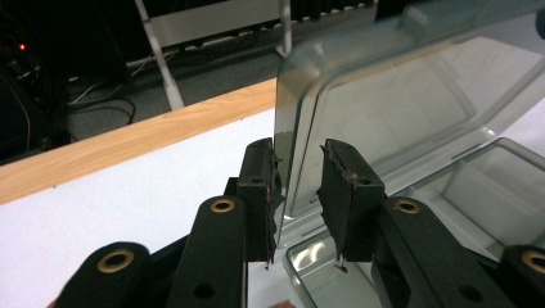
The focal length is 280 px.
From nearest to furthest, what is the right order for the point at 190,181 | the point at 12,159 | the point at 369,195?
the point at 369,195 → the point at 190,181 → the point at 12,159

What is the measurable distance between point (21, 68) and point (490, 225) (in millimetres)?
1782

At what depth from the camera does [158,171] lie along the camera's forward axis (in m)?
0.27

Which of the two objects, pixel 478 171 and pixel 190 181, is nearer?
pixel 478 171

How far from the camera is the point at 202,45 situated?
2.00 m

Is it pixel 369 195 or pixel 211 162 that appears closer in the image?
pixel 369 195

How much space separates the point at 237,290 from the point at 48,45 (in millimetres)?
1957

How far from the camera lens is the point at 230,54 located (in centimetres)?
188.8

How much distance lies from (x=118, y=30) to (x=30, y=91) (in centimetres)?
58.4

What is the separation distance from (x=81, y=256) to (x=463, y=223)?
0.29 metres

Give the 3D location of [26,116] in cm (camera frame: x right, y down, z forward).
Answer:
(-93.6, -14.6, 105.2)

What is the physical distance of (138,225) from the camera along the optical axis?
23.1 cm

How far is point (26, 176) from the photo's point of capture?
310mm

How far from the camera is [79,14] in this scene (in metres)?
1.24

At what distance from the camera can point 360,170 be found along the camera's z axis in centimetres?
7.8

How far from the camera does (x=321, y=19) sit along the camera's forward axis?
2.15 meters

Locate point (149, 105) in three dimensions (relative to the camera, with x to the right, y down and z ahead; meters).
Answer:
(-0.669, -0.265, 1.515)

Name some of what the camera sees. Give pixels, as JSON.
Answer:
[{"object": "lid", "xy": [399, 96]}]
